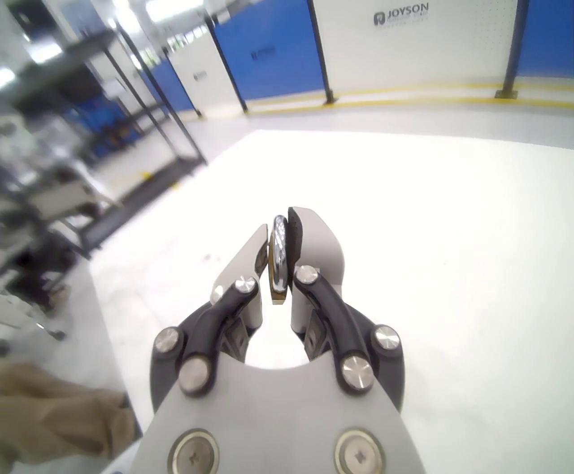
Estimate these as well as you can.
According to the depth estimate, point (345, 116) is 195.2cm from the camera.
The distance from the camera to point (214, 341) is 7.1cm.
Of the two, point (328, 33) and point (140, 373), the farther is point (328, 33).
